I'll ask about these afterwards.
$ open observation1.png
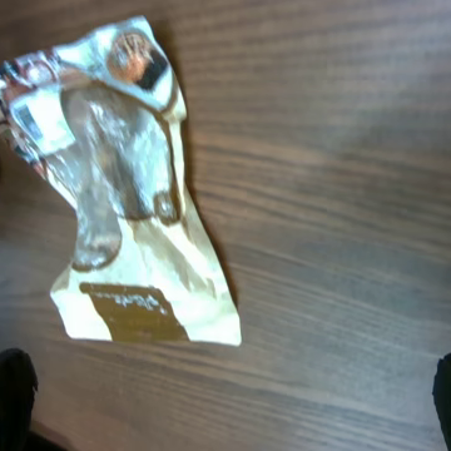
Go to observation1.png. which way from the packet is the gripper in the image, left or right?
Right
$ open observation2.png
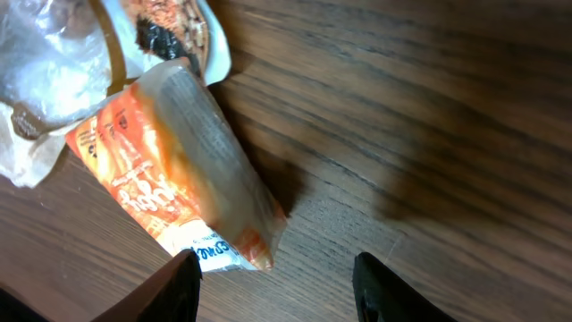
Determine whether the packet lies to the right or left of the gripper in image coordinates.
Left
